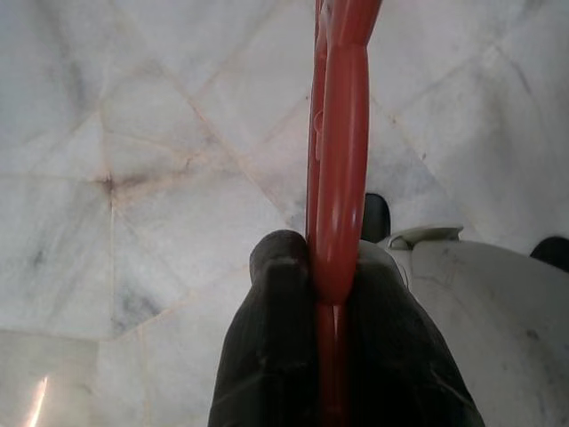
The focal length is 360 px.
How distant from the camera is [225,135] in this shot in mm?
655

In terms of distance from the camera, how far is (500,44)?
1.957 feet

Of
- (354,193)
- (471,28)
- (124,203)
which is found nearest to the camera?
(354,193)

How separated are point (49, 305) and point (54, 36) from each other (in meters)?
0.528

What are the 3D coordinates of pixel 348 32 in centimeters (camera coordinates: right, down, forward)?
(1.1, -3.2, 6.3)

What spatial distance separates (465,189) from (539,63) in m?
0.235

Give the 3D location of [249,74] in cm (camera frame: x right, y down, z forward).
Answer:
(-7.0, -25.1, 63.9)

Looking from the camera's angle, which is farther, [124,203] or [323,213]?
[124,203]

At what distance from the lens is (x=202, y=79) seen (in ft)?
2.129

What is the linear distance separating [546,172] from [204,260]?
62.0 cm

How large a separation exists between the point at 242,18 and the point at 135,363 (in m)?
0.692

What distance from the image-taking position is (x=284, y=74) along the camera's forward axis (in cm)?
63.2

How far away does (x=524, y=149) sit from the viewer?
1.995 feet

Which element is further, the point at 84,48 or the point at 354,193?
the point at 84,48

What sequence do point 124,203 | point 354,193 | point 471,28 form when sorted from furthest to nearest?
point 124,203, point 471,28, point 354,193

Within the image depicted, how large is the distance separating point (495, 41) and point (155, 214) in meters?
0.671

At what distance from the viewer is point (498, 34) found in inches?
23.44

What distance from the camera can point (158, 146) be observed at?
0.671 m

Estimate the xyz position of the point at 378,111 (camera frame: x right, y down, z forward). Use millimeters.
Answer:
(154, -180, 623)

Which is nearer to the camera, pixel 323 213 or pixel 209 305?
pixel 323 213

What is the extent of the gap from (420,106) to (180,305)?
0.572m

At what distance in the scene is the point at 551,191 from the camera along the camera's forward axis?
2.000 feet

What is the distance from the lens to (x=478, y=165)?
2.023ft
